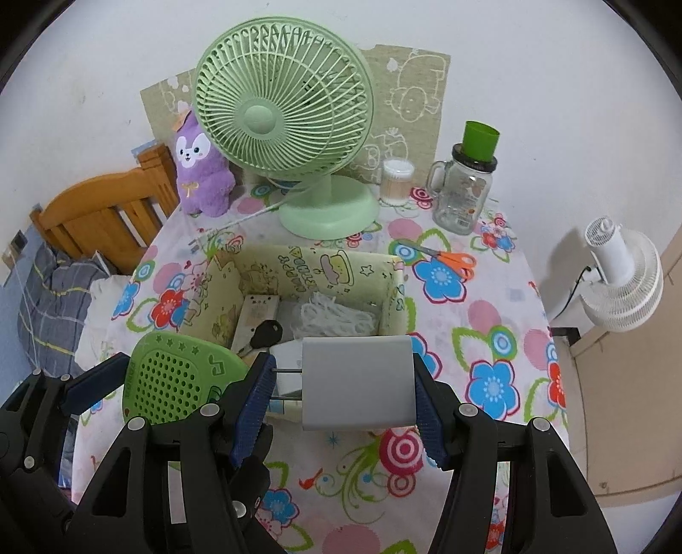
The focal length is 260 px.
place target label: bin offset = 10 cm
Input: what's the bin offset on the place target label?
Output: The bin offset is 10 cm.
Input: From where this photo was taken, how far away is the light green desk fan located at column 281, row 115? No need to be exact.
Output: Roughly 21 cm.
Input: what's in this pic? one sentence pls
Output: A gripper holds a white block over a fabric box on a floral-covered table, with a green fan, a purple plush toy, a jar and scissors around it.
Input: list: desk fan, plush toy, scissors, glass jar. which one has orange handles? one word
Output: Scissors
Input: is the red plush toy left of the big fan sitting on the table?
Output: Yes, but it's purple, not red.
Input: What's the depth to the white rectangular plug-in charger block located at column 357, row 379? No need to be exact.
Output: Roughly 10 cm.
